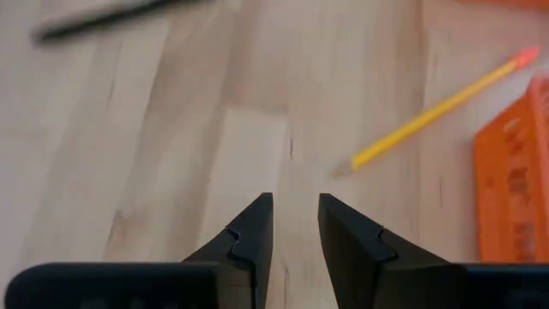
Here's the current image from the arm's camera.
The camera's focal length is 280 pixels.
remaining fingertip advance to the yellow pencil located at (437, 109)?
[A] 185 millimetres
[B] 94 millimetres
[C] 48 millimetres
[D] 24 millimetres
B

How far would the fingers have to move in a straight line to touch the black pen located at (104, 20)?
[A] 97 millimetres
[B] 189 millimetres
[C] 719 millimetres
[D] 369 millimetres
B

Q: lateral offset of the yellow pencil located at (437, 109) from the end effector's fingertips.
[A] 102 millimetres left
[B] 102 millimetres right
B

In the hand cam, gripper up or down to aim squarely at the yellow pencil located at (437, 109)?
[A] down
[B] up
B

